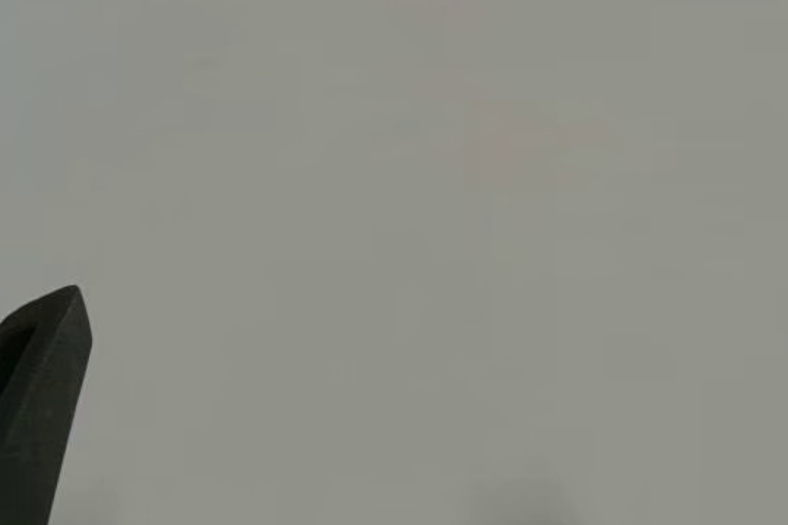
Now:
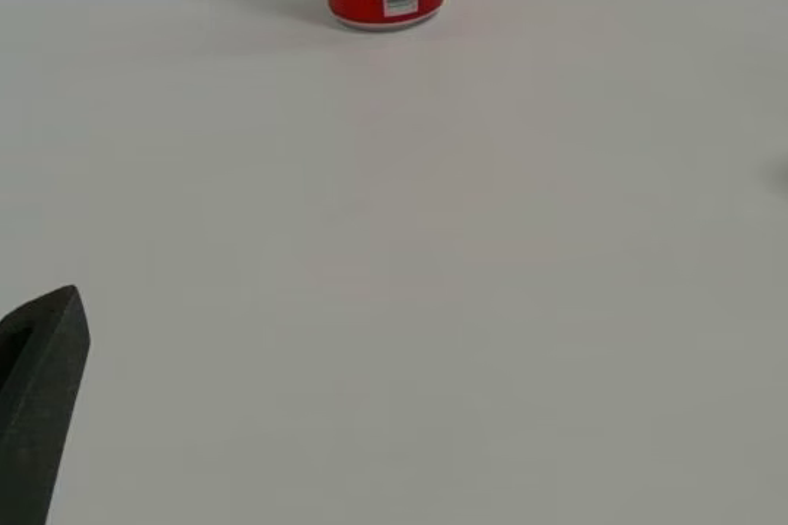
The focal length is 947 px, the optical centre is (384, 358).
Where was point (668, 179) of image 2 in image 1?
[748, 54]
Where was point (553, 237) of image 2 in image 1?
[620, 144]
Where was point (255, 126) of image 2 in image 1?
[279, 33]
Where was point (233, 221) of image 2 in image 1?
[268, 157]
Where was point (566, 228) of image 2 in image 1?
[634, 132]
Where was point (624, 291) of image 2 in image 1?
[705, 207]
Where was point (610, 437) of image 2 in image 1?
[698, 394]
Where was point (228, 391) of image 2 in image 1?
[284, 366]
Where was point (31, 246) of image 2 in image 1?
[62, 208]
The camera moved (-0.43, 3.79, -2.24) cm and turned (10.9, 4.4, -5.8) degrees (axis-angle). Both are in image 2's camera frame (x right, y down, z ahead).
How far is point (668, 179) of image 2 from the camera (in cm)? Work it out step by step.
Same point in image 1: (748, 54)
Lens distortion: small
Corrected for the turn = (748, 54) rotated by (-10.9, -4.4, 5.8) degrees = (673, 280)
Parallax in y = 280 - 179 = 101 px
Pixels from centre = 280 - 358 = -78 px
Depth = (focal length * move down - pixels from centre * move ahead) / parallax = (947 * 3.79 - (-78) * (-2.24)) / 101 = (3589.13 - 174.72) / 101 = 3414.41 / 101 = 33.8 cm
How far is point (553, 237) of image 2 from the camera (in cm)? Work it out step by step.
Same point in image 1: (620, 144)
Lens distortion: small
Corrected for the turn = (620, 144) rotated by (-10.9, -4.4, 5.8) degrees = (550, 350)
Parallax in y = 350 - 237 = 113 px
Pixels from centre = 350 - 358 = -8 px
Depth = (focal length * move down - pixels from centre * move ahead) / parallax = (947 * 3.79 - (-8) * (-2.24)) / 113 = (3589.13 - 17.92) / 113 = 3571.21 / 113 = 31.6 cm
